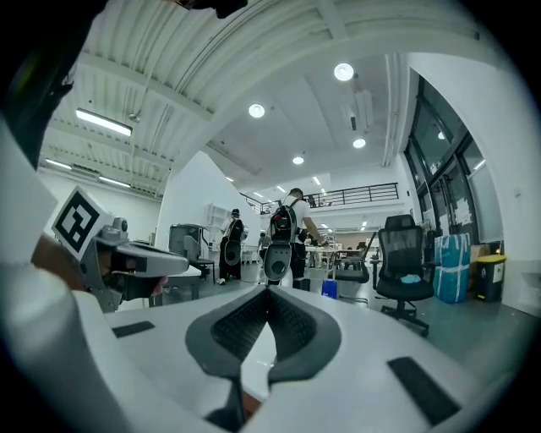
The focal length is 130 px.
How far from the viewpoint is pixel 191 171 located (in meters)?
3.016

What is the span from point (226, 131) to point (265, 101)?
210.2 cm

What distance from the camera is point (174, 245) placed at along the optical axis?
6.410 ft

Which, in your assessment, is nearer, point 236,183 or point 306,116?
point 306,116

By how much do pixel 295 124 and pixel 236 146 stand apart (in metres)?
2.942

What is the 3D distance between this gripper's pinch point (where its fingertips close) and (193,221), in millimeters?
3461

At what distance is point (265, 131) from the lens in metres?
4.648

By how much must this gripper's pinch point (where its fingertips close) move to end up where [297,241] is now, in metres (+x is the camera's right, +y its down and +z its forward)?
(0.332, 0.194, 1.365)

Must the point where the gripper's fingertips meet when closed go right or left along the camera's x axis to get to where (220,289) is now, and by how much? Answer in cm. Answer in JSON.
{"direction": "left", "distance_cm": 80.9}

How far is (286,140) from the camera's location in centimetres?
506.6

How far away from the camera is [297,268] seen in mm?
1442

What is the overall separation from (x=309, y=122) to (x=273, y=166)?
3.163 meters

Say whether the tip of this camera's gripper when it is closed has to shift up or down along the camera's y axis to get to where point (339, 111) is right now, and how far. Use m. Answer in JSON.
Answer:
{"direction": "up", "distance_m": 3.885}

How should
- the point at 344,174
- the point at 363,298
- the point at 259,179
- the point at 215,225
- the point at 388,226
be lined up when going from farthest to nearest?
1. the point at 259,179
2. the point at 344,174
3. the point at 215,225
4. the point at 363,298
5. the point at 388,226

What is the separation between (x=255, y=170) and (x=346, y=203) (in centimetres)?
526.3

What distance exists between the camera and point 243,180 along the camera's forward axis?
26.847ft

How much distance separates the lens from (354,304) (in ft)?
4.410

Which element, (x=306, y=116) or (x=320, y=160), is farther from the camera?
(x=320, y=160)

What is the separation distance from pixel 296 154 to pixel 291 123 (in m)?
1.680

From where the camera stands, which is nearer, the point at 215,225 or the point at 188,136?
the point at 188,136

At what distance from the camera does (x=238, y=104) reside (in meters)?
1.191

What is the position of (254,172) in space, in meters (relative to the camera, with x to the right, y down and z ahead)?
(-0.945, -2.950, 7.455)

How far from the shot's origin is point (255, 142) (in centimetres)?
526.6

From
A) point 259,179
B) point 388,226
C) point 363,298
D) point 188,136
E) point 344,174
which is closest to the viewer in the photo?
point 388,226

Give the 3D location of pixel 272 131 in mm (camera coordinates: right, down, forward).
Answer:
(92, -3666, 4629)

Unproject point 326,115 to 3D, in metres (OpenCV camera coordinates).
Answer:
(2.038, -3.806, 3.627)

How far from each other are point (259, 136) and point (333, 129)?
306.2 centimetres
